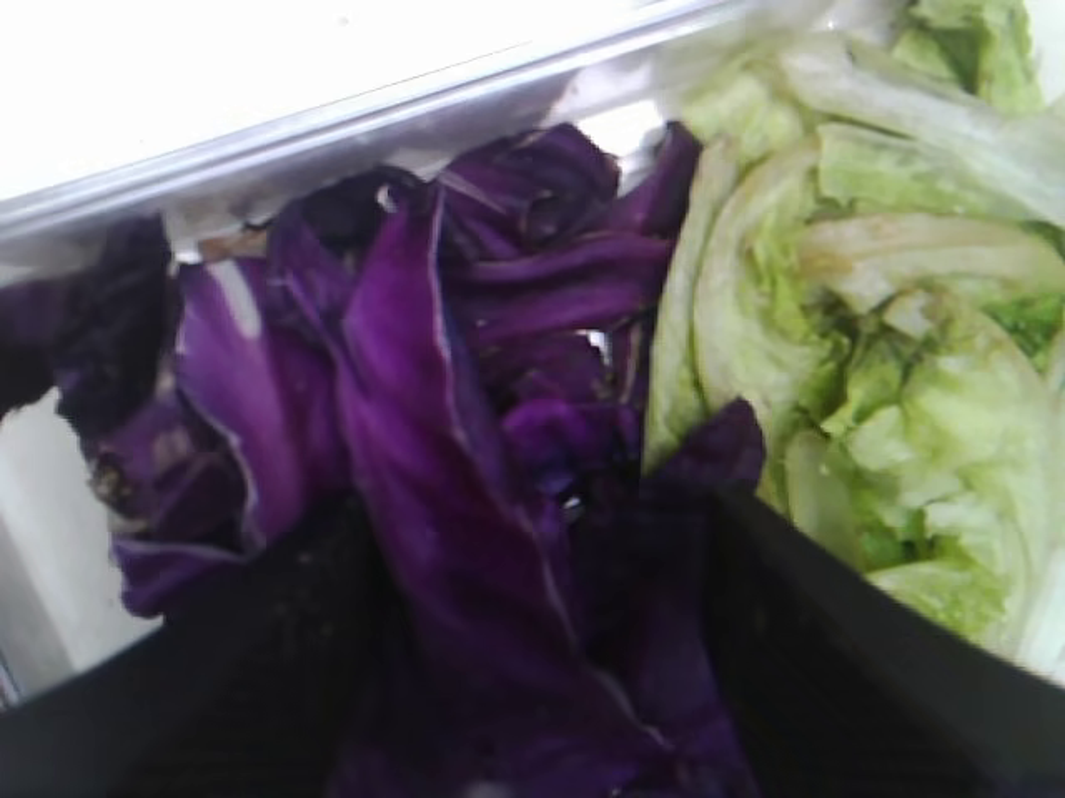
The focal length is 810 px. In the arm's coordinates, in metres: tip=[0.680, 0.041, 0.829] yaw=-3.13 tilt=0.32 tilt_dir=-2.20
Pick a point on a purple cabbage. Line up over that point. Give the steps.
Purple cabbage: at (451, 449)
Where the gripper would land: (540, 548)
Offset right in the picture ≈ -0.014 m
Offset up in the picture ≈ 0.016 m
Picture right, in the arm's axes = (cos(yaw), sin(yaw)) = (cos(-3.13), sin(-3.13)) = (-1.000, -0.012)
Picture up, in the arm's axes = (-sin(yaw), cos(yaw)) = (0.012, -1.000)
Move = offset right × picture right + offset up × picture up = -0.014 × (-1.000, -0.012) + 0.016 × (0.012, -1.000) = (0.014, -0.016) m
Goal = tip + move = (0.680, 0.041) + (0.014, -0.016) = (0.694, 0.025) m
Length of the move = √(0.014² + (-0.016)²) = 0.021 m
Lined up before moving (within 0.02 m)? 0.021 ≥ 0.02, so no
